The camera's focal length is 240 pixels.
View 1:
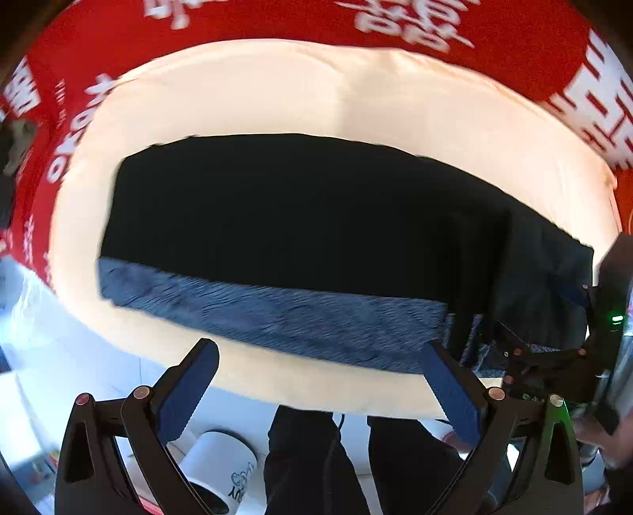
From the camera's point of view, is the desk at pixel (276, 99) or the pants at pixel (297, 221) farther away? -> the desk
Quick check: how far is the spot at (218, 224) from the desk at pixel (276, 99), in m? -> 0.212 meters
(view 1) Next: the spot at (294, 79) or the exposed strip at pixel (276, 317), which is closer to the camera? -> the exposed strip at pixel (276, 317)
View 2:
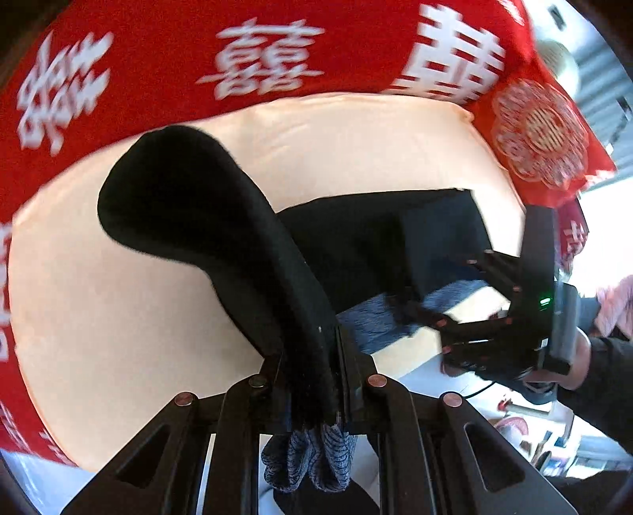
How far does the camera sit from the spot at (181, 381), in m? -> 0.232 meters
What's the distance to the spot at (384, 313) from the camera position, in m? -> 0.275 meters
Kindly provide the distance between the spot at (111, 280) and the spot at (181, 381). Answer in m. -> 0.156 meters
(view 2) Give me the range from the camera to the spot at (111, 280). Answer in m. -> 0.227 meters
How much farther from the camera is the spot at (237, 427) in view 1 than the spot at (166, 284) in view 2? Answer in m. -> 0.430 meters
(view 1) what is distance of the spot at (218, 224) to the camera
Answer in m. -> 0.205 meters
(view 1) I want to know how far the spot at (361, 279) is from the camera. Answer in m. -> 0.194 meters
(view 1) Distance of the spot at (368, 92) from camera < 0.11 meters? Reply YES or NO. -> NO
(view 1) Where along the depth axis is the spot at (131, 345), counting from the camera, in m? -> 0.236 meters
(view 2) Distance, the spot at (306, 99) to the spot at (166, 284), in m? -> 0.371 meters
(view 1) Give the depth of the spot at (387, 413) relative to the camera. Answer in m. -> 0.218 meters
